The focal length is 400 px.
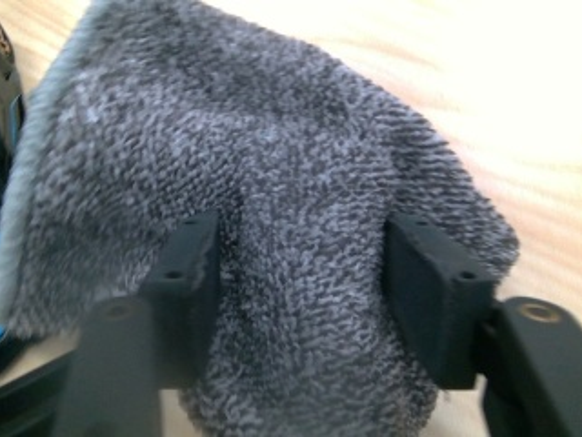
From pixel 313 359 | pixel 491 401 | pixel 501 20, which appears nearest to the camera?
pixel 491 401

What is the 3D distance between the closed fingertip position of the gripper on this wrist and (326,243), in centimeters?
1.6

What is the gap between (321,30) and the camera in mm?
160

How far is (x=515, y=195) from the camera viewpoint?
13.7 cm

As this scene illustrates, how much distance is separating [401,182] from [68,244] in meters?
0.086

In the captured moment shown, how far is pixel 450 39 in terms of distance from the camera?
0.526 feet

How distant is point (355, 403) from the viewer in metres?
0.090

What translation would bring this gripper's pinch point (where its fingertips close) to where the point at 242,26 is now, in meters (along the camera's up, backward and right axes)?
(0.063, -0.002, -0.016)

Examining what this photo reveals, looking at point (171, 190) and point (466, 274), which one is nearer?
point (466, 274)

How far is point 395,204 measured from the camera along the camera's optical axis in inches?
4.21

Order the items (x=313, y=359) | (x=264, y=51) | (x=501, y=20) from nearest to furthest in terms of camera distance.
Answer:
1. (x=313, y=359)
2. (x=264, y=51)
3. (x=501, y=20)

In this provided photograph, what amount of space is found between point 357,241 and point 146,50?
79 millimetres

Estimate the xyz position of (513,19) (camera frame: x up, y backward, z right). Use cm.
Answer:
(8.1, -16.5, 9.0)

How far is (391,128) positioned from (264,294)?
0.056 meters

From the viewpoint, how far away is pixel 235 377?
93mm

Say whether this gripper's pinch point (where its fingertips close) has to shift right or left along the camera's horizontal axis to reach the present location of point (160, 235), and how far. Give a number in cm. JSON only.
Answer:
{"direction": "left", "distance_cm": 3.6}

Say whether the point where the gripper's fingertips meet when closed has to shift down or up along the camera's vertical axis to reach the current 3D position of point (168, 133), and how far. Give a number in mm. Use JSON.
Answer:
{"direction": "up", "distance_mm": 29}

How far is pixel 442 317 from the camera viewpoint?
73 mm

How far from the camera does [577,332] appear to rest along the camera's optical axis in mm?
62

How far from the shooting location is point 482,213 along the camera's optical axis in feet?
0.336

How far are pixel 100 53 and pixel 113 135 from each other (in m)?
0.025

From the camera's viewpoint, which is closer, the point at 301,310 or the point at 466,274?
the point at 466,274

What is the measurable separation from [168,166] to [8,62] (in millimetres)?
94

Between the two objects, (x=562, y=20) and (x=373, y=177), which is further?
(x=562, y=20)

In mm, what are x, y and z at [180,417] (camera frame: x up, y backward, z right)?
(-47, -91, -26)

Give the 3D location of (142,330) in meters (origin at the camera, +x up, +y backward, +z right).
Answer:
(-0.017, -0.060, -0.023)

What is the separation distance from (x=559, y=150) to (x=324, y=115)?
9.1 centimetres
